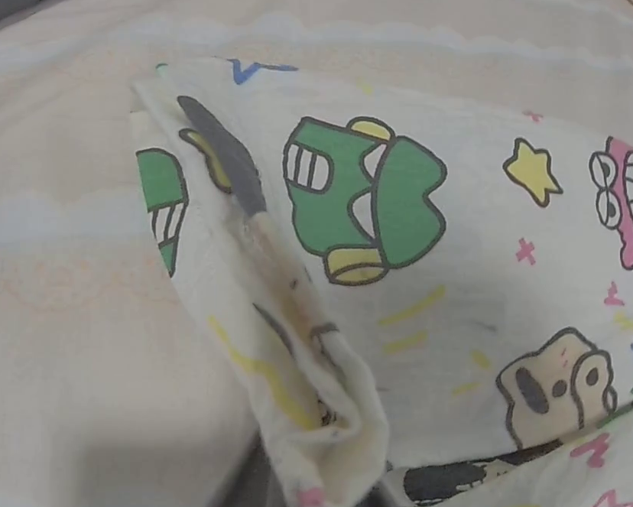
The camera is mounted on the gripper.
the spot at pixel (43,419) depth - 7.5 centimetres
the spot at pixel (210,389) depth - 8.7 centimetres
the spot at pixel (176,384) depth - 8.6 centimetres
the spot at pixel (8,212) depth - 9.1 centimetres
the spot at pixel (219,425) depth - 8.4 centimetres
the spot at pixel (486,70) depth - 16.7 centimetres
